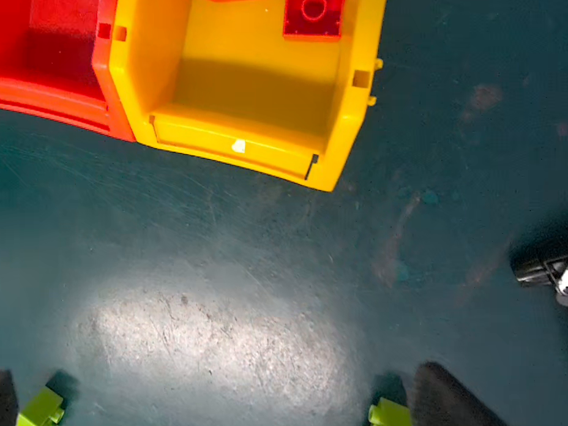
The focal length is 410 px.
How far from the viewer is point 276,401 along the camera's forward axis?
30.4cm

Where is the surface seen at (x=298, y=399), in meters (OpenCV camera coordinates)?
(0.006, 0.115, 0.302)

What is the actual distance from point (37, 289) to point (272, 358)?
0.187 meters

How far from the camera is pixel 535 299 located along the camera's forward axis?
0.276 metres

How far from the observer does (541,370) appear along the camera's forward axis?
28.5cm

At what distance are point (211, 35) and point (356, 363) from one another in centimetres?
21.6

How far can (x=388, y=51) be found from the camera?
24.9 cm

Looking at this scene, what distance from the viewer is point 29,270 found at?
0.981 ft

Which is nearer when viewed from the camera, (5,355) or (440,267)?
(440,267)

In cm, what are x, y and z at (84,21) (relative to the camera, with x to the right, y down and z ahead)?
(-13.5, -12.2, 24.6)

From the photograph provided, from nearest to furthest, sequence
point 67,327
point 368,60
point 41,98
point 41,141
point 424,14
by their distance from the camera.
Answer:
point 368,60 < point 41,98 < point 424,14 < point 41,141 < point 67,327

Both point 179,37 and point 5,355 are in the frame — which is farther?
point 5,355

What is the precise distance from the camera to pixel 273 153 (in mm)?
223

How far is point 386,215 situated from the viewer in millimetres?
271

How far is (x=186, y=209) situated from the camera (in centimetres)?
27.9

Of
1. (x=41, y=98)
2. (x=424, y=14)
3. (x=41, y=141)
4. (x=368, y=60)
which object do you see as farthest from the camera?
(x=41, y=141)

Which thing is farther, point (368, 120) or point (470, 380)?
point (470, 380)

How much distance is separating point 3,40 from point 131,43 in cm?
12.5

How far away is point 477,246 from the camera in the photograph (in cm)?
27.1

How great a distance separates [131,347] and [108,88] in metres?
0.192

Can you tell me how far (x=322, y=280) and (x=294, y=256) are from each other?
0.072 ft

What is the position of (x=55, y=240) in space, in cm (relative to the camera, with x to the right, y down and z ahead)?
(-17.5, 2.1, 29.2)

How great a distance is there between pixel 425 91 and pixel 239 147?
11.3 centimetres
